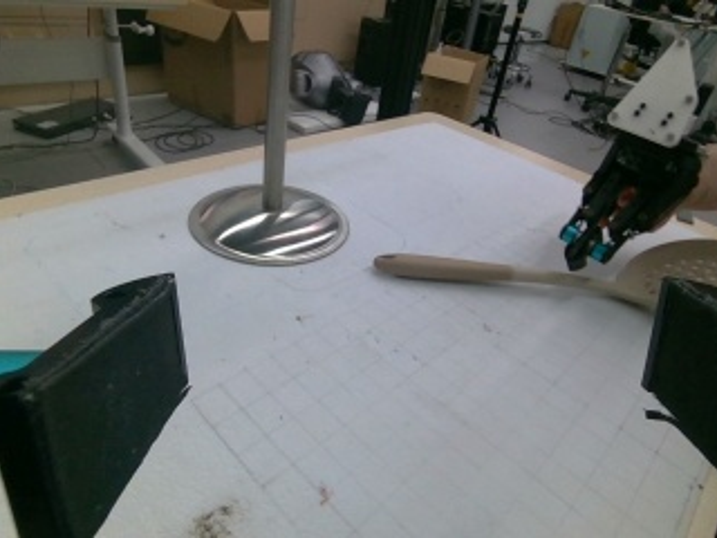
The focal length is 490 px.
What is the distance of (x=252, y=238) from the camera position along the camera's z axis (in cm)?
43.1

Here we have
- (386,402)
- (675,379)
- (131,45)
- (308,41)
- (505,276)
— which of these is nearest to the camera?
(675,379)

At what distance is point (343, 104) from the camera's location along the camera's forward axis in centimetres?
248.2

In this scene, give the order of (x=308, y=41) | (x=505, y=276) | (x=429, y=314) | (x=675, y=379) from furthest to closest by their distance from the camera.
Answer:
(x=308, y=41) > (x=505, y=276) > (x=429, y=314) > (x=675, y=379)

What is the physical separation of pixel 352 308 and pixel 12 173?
1.84 meters

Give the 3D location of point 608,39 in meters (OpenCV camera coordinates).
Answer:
(1.892, -1.739, 3.627)

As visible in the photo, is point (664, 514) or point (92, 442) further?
point (664, 514)

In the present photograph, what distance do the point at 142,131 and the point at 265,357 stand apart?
7.057 ft

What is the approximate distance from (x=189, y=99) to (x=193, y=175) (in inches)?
83.80

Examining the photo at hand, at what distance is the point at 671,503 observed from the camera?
0.28 meters

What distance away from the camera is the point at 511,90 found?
366.5 centimetres

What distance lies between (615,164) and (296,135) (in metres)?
1.99

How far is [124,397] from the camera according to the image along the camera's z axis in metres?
0.07

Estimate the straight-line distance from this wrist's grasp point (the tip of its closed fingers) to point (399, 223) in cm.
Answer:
39.5

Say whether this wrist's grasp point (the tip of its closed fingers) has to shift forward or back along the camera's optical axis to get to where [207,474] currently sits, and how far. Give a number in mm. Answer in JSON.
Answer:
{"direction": "forward", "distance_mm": 140}

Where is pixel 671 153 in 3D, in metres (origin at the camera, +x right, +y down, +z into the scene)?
(0.243, -0.090, 0.372)

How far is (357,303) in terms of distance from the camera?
38.5cm

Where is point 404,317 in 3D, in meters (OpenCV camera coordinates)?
(0.036, 0.038, 0.379)

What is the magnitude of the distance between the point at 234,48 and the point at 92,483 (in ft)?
7.59

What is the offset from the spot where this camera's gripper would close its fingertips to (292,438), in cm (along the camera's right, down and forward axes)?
(-4.9, 8.9, 16.4)

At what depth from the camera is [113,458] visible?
6.7 centimetres

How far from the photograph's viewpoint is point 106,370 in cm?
6.5

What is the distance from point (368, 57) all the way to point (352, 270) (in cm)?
301.3

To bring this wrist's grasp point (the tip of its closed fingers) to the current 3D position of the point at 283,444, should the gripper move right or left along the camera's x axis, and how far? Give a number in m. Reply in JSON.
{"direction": "left", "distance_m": 0.053}

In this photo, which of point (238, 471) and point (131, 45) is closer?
point (238, 471)

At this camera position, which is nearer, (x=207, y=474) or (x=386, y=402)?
(x=207, y=474)

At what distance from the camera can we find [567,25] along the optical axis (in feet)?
14.47
